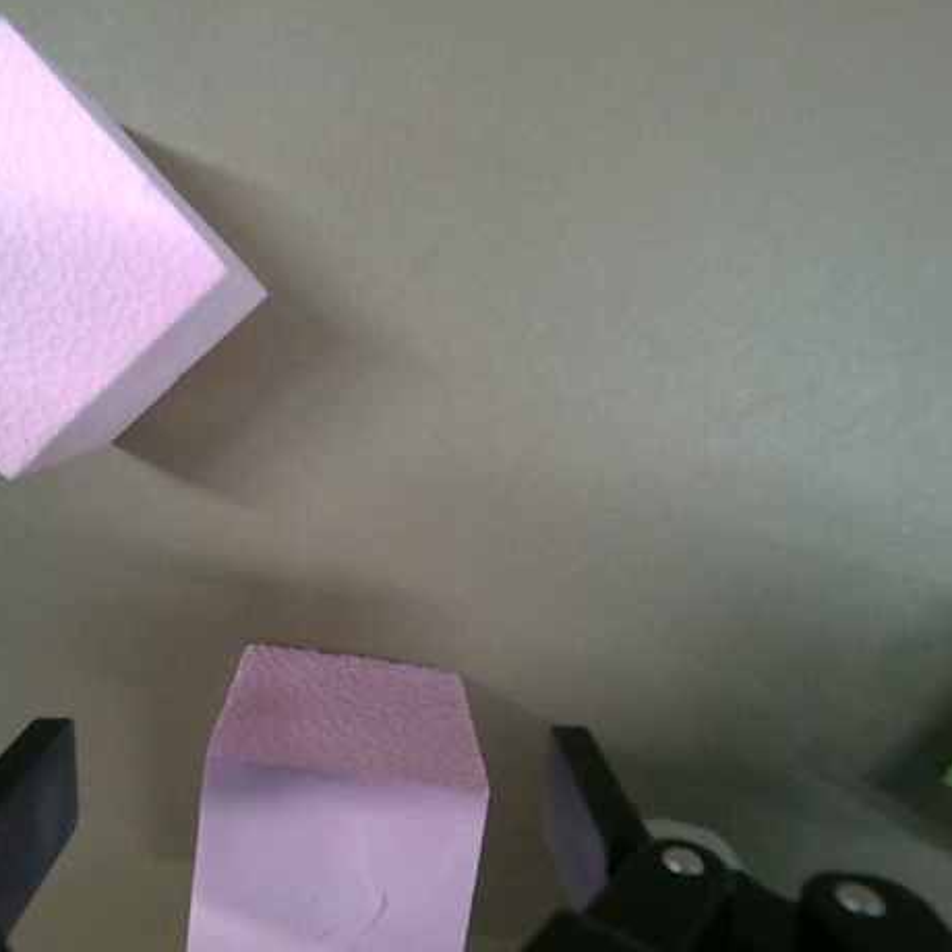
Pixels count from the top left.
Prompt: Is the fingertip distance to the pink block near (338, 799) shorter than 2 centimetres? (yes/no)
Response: Yes

